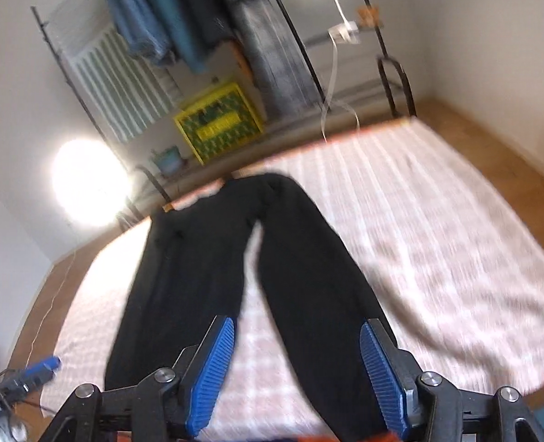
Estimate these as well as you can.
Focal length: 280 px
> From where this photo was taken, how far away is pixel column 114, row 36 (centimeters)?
Looks like 101.6 centimeters.
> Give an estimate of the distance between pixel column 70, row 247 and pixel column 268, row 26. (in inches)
100.3 inches or so.
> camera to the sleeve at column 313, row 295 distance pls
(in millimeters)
The sleeve at column 313, row 295 sits about 364 millimeters away.
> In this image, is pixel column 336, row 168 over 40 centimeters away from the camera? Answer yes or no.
yes
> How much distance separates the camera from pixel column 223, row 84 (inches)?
Estimated at 44.6 inches.
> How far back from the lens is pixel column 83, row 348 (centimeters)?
Looks like 51.4 centimeters.
